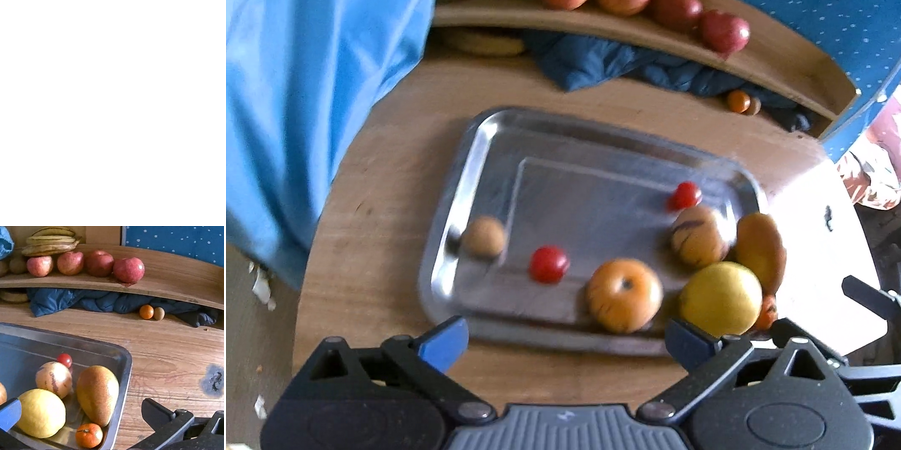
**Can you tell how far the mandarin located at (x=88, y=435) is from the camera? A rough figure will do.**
18 centimeters.

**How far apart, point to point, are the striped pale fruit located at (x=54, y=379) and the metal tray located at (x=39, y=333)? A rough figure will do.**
14 centimeters.

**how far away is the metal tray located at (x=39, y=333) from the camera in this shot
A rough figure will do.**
33 centimeters.

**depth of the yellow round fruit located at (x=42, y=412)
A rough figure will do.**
17 centimeters.

